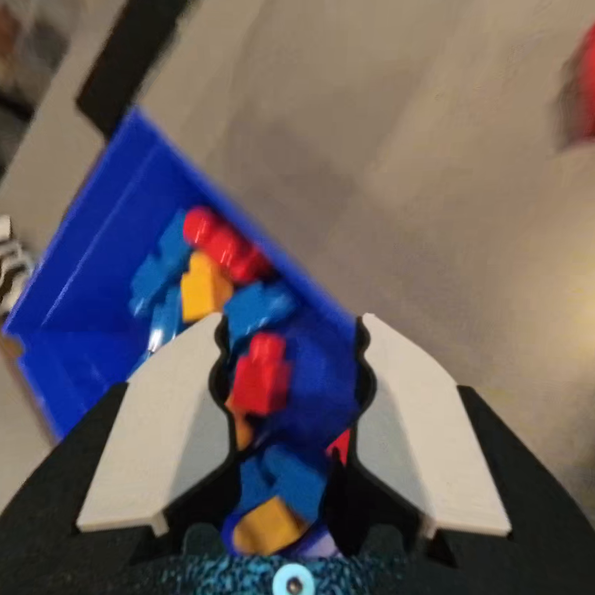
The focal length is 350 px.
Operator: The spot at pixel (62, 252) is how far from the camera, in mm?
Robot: I'd say 278 millimeters.
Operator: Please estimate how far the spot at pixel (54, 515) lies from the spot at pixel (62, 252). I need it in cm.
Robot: I'd say 27.2 centimeters.
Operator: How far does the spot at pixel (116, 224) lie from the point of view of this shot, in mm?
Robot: 288 millimeters.
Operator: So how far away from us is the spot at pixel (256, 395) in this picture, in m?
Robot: 0.258 meters, roughly.
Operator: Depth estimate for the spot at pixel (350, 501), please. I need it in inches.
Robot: Approximately 2.8 inches.
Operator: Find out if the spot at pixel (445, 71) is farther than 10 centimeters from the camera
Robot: Yes.
